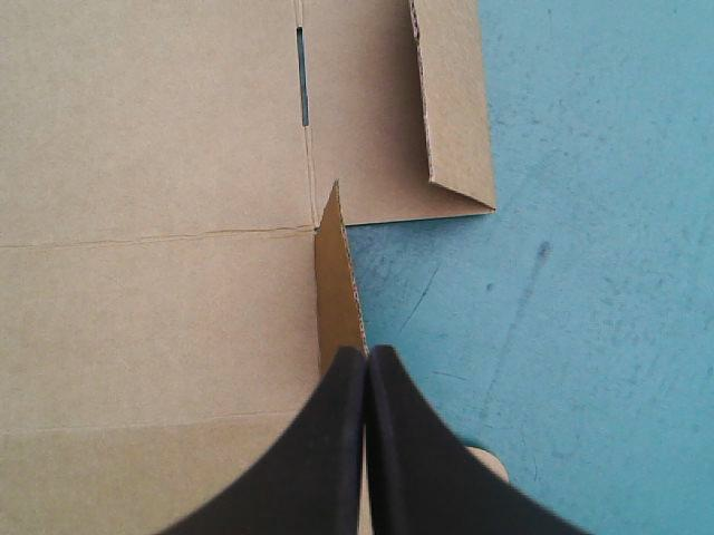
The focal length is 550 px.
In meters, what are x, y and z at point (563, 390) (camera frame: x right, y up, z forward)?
(0.115, -0.083, 0.307)

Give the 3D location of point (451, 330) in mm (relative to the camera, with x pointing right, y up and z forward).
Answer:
(54, -50, 311)

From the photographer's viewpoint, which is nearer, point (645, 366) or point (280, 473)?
point (280, 473)

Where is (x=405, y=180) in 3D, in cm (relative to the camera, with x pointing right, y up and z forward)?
(2.9, 3.6, 32.1)

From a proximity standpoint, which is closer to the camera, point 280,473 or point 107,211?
point 280,473

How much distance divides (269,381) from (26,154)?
0.190 metres

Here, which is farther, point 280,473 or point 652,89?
point 652,89

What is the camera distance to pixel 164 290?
0.307 m

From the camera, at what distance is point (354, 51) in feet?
1.087

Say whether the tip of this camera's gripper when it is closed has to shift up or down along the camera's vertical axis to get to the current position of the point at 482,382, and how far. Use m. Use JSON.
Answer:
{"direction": "down", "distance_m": 0.047}

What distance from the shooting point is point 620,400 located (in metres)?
0.307

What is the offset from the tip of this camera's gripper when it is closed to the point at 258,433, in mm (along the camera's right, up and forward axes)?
(-54, -71, 176)

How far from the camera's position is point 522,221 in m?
0.319

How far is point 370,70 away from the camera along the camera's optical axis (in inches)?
12.96

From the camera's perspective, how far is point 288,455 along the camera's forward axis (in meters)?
0.078

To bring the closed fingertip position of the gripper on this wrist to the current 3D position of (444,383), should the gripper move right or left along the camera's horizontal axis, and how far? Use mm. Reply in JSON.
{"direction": "right", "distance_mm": 48}

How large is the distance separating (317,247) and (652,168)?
20.0 centimetres

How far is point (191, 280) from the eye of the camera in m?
0.309

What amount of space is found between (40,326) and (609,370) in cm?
31.4

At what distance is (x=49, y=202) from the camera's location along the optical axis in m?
0.314

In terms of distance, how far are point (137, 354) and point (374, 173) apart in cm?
16.6

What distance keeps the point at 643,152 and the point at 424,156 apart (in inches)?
5.02

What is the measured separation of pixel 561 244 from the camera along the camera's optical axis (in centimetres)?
31.7

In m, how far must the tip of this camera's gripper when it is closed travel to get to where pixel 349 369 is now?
0.019

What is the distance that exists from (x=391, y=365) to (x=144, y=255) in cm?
23.8
